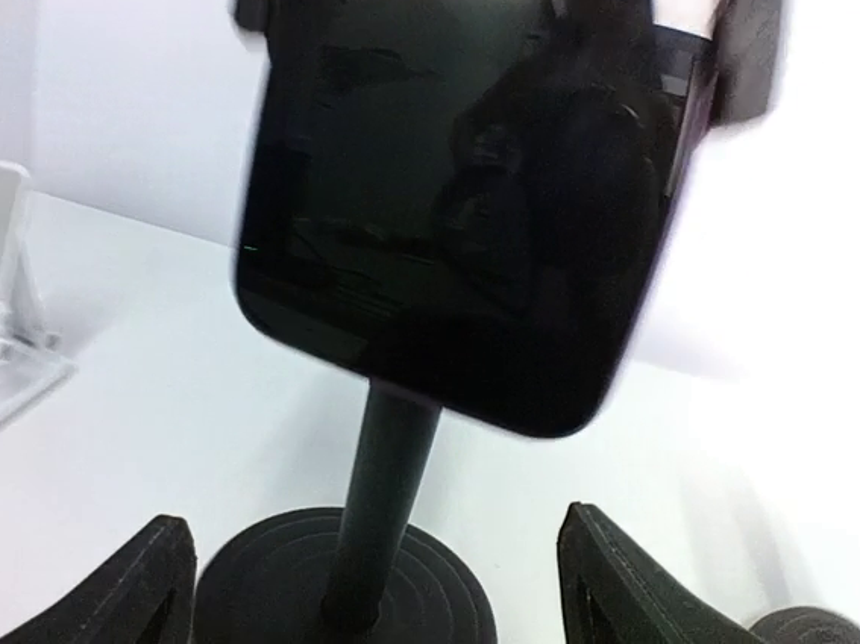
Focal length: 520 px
Question: I need the offset from my fingertips to the dark phone @ <481, 128> along my own left/right, up/down and forward/back axes.
(1) right: 0.017 m, down: 0.076 m, forward: 0.015 m
(2) right: 0.017 m, up: 0.076 m, forward: 0.015 m
Answer: 2

Question: Robot, how far forward along the approach axis is the black phone stand @ <349, 594> from your fingertips?
Answer: 0.023 m.

Question: Relative to the gripper, how far over to the left or right is the black phone stand @ <349, 594>?
Answer: Left: 0.007 m.

Question: How far do you have to raise or lower the gripper, in its own frame, to point straight at the black phone stand @ <349, 594>?
(1) down: 0.061 m
(2) up: 0.061 m
Answer: 1

